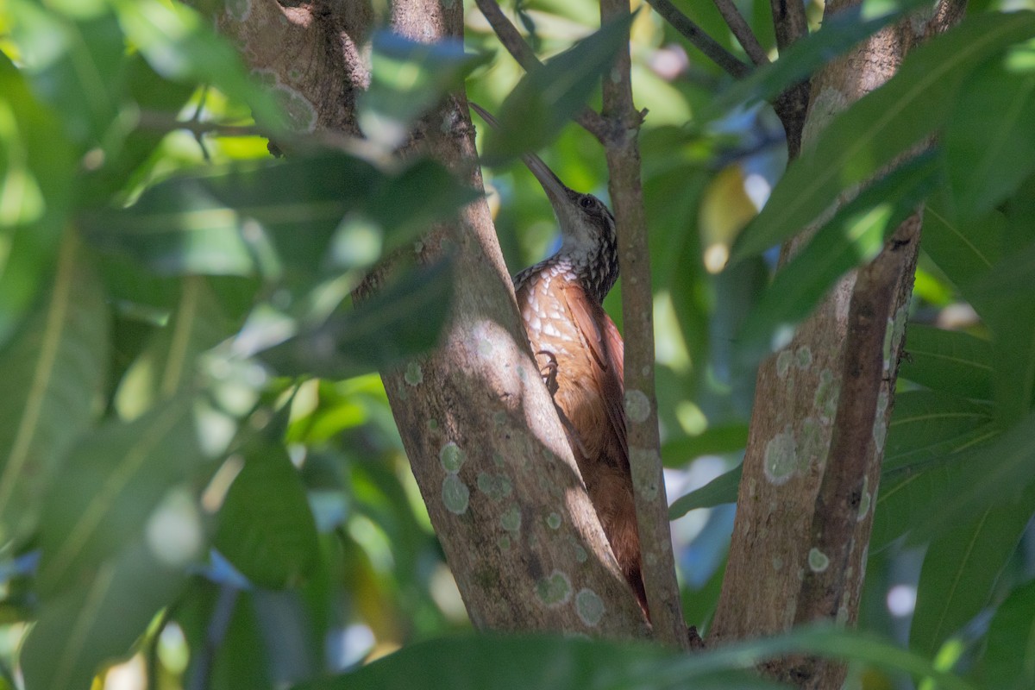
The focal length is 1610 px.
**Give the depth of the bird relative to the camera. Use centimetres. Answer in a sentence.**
The camera is 84.8 centimetres from the bird.

